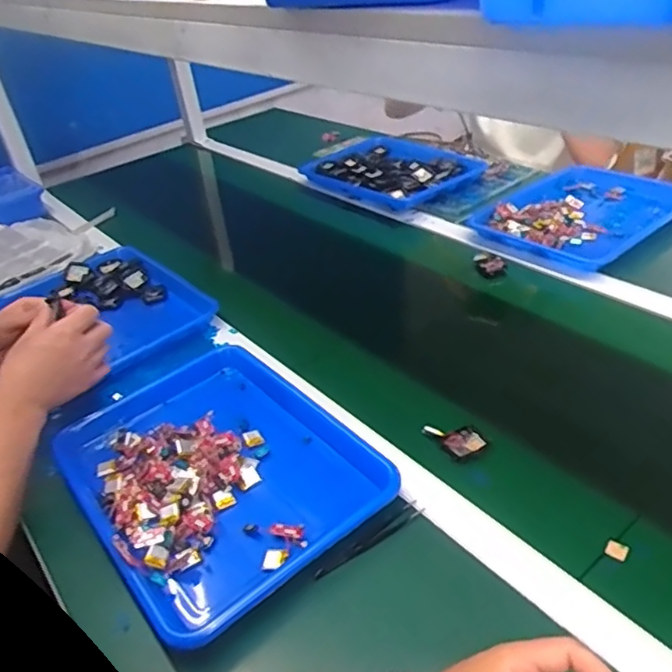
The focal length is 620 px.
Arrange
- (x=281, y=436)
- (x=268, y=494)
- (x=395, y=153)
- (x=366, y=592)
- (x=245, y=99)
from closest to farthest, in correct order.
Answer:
(x=366, y=592), (x=268, y=494), (x=281, y=436), (x=395, y=153), (x=245, y=99)

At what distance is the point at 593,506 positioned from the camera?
1.848 feet

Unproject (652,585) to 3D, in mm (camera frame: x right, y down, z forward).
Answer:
(260, 204, 509)

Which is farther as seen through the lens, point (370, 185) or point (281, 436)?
point (370, 185)

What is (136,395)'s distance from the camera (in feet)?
2.383

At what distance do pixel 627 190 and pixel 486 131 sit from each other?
404 millimetres

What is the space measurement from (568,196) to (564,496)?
61.1 centimetres

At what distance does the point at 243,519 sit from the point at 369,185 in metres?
0.743

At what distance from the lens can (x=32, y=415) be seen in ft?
2.045

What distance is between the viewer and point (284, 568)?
517 millimetres

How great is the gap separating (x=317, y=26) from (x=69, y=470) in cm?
49.8

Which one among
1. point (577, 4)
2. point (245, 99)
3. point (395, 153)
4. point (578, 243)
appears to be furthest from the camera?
point (245, 99)

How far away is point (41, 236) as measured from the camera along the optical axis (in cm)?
113.7

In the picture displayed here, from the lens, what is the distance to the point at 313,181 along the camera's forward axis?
1.239 meters

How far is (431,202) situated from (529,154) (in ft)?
1.297

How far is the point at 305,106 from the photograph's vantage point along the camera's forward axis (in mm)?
2344

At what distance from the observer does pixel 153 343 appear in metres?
0.813

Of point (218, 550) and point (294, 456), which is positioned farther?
point (294, 456)

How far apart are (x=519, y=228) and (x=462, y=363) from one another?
0.742 metres

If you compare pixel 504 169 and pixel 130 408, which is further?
pixel 504 169

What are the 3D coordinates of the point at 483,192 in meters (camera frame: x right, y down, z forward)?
(0.269, -0.261, 1.131)

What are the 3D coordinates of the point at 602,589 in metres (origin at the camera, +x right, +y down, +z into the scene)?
(0.216, 0.206, 0.505)

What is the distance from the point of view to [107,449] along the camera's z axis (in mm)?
676
